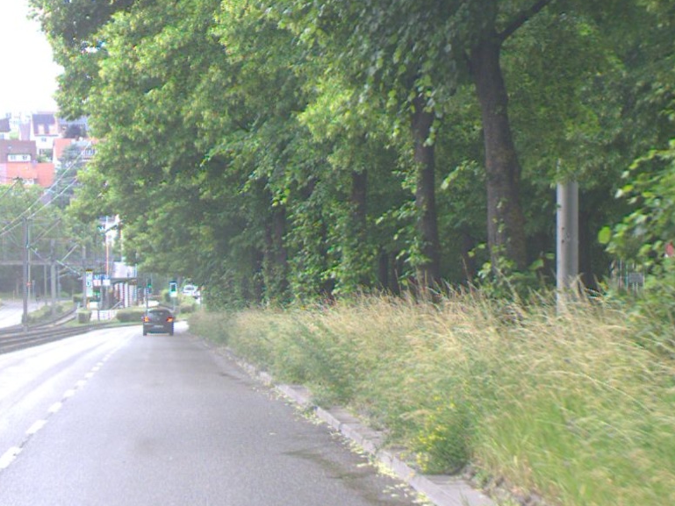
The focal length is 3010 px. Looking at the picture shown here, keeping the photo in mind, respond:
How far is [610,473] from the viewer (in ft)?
50.0

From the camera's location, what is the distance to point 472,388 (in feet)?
77.2

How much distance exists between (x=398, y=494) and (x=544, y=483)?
93.9 inches

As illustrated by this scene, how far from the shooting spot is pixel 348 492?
21.5 m

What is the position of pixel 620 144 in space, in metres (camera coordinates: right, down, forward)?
(4.51, -1.72, 48.46)

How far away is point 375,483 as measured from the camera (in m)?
22.2

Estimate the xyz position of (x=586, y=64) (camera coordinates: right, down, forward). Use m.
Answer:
(3.36, -2.53, 40.92)

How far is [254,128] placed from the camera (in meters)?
68.9

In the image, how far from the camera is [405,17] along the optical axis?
30057 mm

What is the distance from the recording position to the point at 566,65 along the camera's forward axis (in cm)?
4192

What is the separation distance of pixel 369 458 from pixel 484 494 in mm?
5895

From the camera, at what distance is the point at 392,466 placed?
24433 mm

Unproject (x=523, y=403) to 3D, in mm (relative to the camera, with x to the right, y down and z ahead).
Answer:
(1218, 986, 19796)

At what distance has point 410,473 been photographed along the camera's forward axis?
23.6m
